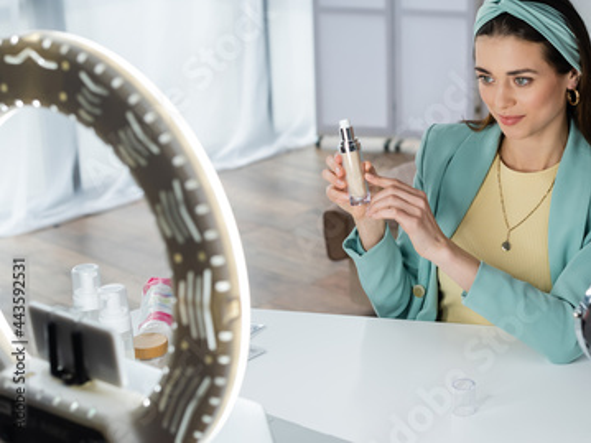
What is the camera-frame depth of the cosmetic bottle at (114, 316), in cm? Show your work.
Edges: (117, 283), (126, 357)
Actual size across the line of sight ≈ 9.1 cm
Size in the image = √((126 - 117)² + (357 - 283)²) = 75 px
Focal length ≈ 1060 px
Depth = focal length × actual size / size in the image = 1060 × 9.1 / 75 = 128.6 cm
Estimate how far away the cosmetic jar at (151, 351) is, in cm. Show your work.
Edges: (133, 347), (168, 347)
Actual size across the line of sight ≈ 4.6 cm
Size in the image = 168 - 133 = 35 px
Depth = focal length × actual size / size in the image = 1060 × 4.6 / 35 = 139.3 cm
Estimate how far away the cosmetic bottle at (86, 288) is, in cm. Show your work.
Edges: (85, 263), (88, 320)
Actual size across the line of sight ≈ 6.8 cm
Size in the image = √((88 - 85)² + (320 - 263)²) = 57 px
Depth = focal length × actual size / size in the image = 1060 × 6.8 / 57 = 126.5 cm
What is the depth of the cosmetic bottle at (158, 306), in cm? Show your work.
Edges: (152, 277), (169, 343)
Actual size across the line of sight ≈ 9.7 cm
Size in the image = √((169 - 152)² + (343 - 277)²) = 68 px
Depth = focal length × actual size / size in the image = 1060 × 9.7 / 68 = 151.2 cm
